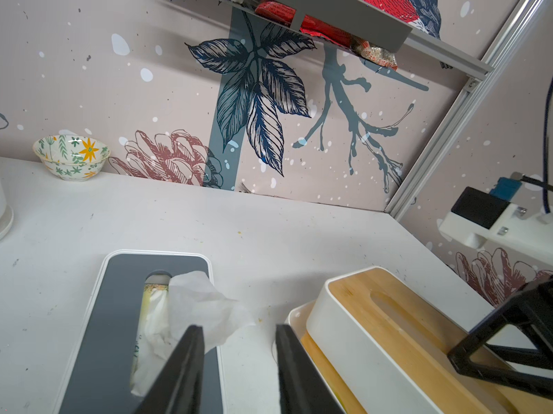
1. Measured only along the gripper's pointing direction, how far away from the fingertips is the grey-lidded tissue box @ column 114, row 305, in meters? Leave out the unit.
0.096
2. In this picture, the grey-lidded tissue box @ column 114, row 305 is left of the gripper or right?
left
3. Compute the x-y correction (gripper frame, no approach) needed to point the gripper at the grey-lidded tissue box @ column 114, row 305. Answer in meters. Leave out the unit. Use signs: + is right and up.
-0.123, -0.097
